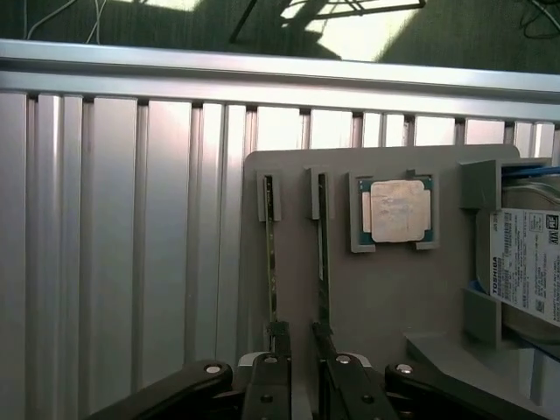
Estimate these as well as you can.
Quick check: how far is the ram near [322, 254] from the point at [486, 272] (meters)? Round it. 0.12 meters
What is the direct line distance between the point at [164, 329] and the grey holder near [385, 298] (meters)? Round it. 0.17 meters
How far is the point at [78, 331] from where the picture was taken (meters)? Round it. 0.26 meters
